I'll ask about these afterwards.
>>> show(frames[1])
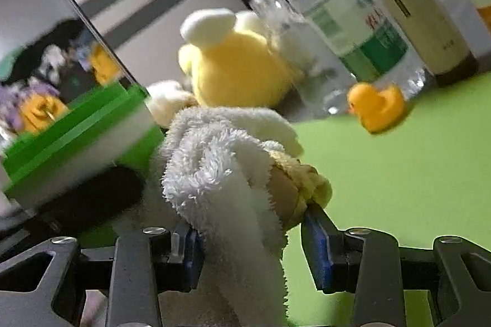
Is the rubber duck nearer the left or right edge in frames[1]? right
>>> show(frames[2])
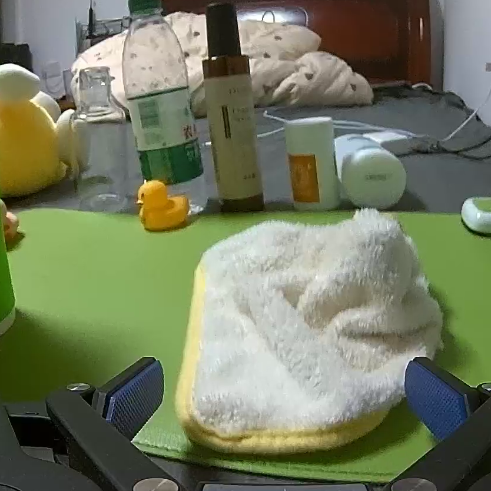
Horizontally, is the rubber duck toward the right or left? left
